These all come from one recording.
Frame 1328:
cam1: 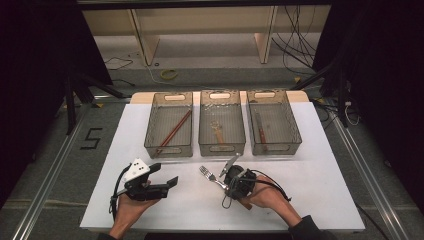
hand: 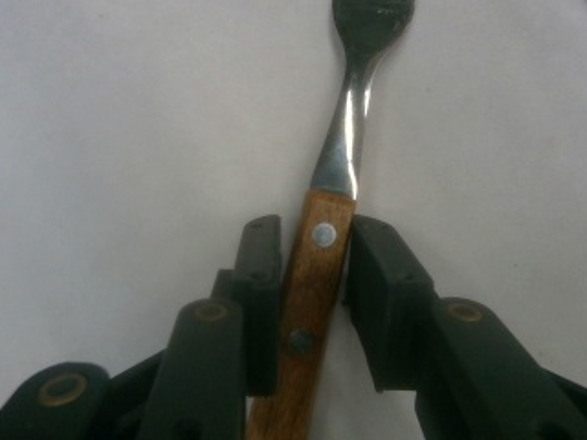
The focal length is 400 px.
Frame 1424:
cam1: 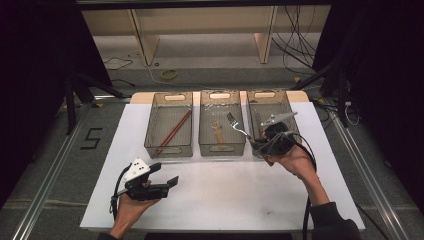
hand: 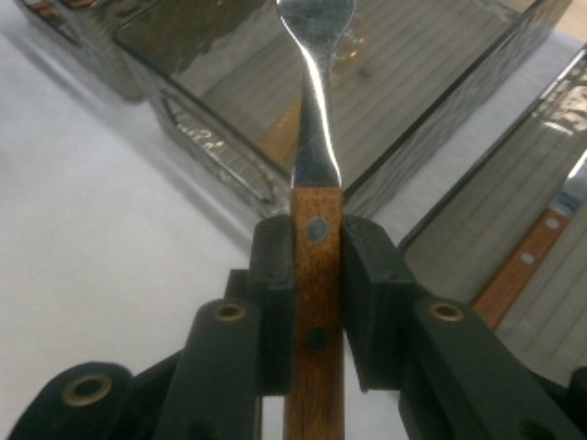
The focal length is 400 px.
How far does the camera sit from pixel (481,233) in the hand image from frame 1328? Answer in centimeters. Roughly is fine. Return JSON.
{"answer_cm": 11}
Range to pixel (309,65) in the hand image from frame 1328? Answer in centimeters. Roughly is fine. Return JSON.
{"answer_cm": 12}
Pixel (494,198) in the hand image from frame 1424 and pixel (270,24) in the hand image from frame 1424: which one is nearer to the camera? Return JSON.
{"answer": "pixel (494,198) in the hand image from frame 1424"}
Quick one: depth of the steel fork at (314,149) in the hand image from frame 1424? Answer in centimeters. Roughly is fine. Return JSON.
{"answer_cm": 9}
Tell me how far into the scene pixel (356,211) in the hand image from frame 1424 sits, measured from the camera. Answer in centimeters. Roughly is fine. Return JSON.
{"answer_cm": 19}
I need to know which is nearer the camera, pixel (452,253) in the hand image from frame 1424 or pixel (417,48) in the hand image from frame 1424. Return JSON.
{"answer": "pixel (452,253) in the hand image from frame 1424"}
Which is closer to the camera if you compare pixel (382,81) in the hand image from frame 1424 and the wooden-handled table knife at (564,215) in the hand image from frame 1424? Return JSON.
{"answer": "wooden-handled table knife at (564,215) in the hand image from frame 1424"}
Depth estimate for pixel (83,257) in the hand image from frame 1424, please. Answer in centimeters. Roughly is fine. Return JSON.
{"answer_cm": 23}
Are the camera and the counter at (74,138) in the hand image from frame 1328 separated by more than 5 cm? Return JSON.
{"answer": true}
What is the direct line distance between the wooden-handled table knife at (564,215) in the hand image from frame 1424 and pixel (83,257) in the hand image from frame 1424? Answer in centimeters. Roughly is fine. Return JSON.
{"answer_cm": 27}
